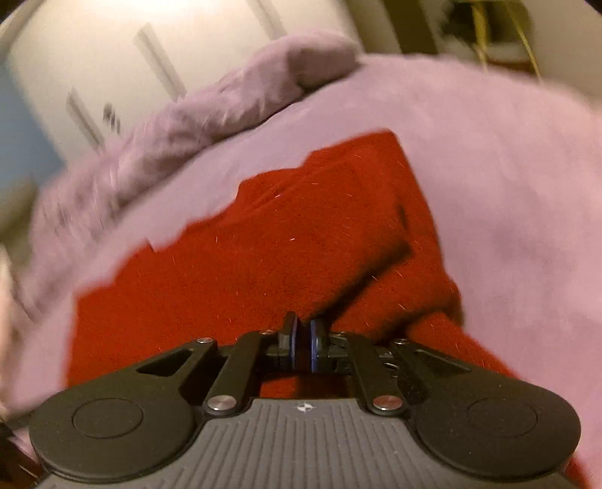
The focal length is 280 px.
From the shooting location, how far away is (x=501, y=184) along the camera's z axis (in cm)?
16.8

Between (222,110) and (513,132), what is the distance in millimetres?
645

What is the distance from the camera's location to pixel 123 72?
134.8 cm

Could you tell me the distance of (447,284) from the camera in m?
0.119

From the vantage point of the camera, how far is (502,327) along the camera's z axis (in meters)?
0.109

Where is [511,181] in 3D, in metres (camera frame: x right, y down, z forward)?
(0.155, -0.056, 0.164)

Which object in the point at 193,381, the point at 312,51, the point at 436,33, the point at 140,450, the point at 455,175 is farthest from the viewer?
the point at 436,33

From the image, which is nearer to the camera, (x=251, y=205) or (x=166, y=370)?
(x=166, y=370)

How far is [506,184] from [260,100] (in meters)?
0.619

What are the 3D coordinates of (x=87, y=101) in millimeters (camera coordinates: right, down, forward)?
(-1645, -1157, 1388)

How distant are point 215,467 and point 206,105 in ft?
2.529

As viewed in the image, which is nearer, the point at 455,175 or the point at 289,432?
the point at 289,432

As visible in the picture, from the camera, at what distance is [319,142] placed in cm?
36.2

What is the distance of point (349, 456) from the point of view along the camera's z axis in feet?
0.135

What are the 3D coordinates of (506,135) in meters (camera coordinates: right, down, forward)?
(0.192, -0.114, 0.200)

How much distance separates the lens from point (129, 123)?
160.7 cm

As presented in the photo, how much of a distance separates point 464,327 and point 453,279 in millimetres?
31

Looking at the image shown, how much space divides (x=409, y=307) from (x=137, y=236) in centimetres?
50.7

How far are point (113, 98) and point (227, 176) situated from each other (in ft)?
6.272

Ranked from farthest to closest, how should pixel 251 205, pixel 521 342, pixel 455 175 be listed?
pixel 251 205
pixel 455 175
pixel 521 342

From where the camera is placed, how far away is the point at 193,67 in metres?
1.469

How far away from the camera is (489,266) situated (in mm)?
134

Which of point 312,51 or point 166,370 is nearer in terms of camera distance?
point 166,370
